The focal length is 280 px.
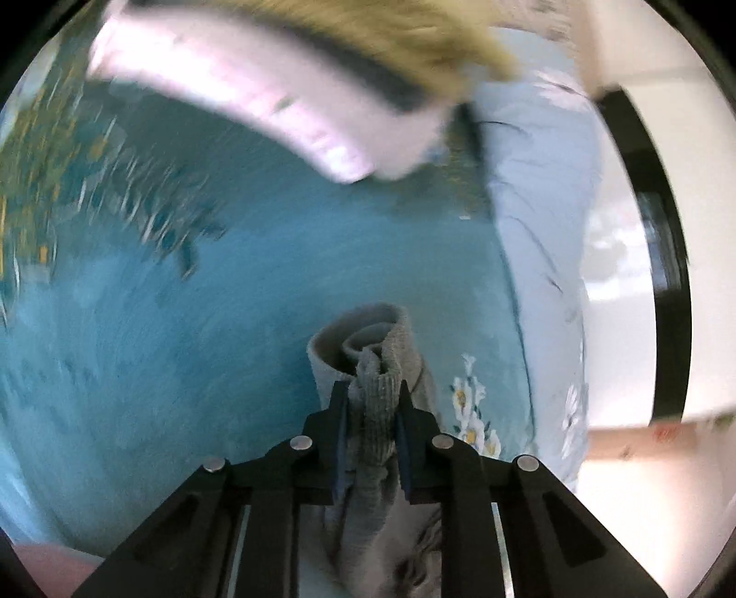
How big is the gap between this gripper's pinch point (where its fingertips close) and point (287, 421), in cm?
8.2

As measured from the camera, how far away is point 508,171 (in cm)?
45.9

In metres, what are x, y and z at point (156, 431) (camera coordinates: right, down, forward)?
(-0.120, 0.067, 0.118)

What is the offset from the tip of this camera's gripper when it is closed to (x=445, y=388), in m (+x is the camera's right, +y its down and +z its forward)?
(0.093, 0.051, 0.184)

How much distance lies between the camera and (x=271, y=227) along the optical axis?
19.1 cm

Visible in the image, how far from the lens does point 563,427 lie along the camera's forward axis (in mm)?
569

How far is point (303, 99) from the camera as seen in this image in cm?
15.2

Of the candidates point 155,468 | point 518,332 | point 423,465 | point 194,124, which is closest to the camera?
point 423,465

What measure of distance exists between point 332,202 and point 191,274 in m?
0.14

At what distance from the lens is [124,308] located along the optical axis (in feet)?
0.38

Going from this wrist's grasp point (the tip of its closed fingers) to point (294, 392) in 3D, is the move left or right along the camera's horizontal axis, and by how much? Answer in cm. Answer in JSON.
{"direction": "left", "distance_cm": 5.0}

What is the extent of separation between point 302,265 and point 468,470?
0.18 meters

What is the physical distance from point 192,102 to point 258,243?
0.467 ft

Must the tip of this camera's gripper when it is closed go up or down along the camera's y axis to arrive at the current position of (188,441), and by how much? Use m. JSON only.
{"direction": "down", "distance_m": 0.040}

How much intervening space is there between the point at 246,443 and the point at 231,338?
0.07 meters

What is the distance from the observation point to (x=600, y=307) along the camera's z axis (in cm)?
123.3

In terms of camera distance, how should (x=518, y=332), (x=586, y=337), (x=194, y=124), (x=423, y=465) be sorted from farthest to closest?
1. (x=586, y=337)
2. (x=518, y=332)
3. (x=194, y=124)
4. (x=423, y=465)

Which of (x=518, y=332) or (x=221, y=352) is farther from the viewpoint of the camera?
(x=518, y=332)

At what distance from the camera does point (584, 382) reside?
0.97 meters

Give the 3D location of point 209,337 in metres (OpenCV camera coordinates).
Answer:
(-0.095, 0.014, 0.152)

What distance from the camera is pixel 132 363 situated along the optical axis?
116mm

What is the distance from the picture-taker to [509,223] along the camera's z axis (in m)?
0.47

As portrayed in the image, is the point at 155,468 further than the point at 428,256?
No

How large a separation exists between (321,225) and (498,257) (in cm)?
39.1

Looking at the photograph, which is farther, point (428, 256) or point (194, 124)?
point (428, 256)

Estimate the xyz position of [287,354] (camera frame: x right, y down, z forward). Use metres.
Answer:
(-0.055, 0.027, 0.188)

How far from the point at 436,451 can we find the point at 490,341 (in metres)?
0.38
